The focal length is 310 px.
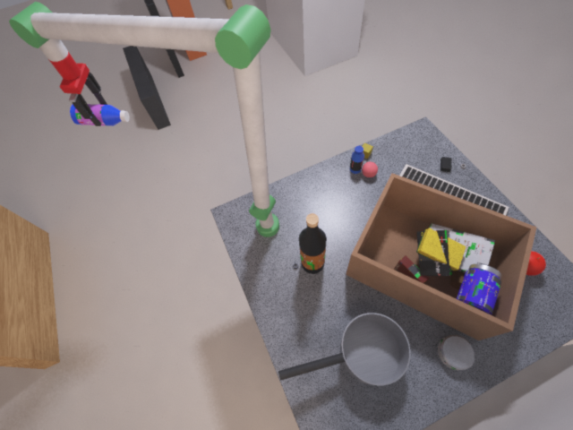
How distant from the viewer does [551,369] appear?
0.954 meters

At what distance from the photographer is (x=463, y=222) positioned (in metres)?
0.952

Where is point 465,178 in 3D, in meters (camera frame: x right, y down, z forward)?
(0.639, -0.130, 1.122)

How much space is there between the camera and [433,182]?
1106mm

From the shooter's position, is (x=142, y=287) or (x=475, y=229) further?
(x=142, y=287)

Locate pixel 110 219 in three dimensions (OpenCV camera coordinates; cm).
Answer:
(-113.5, 3.2, 202.3)

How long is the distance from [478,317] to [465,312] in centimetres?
2.9

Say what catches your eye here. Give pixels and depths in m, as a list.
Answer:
- sponge [436,251]: 0.864 m
- bottle [312,245]: 0.821 m

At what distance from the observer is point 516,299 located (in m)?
0.752

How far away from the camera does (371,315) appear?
0.849 metres

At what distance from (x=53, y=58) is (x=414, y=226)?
3.561ft

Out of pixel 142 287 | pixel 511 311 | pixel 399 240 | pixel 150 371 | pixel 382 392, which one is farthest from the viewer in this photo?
pixel 142 287

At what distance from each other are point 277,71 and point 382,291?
222.1cm

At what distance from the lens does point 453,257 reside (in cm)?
86.4

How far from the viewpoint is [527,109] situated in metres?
2.198

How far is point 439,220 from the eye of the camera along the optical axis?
39.54 inches

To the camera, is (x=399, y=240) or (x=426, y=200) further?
(x=399, y=240)

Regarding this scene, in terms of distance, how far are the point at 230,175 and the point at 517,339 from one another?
5.670 ft
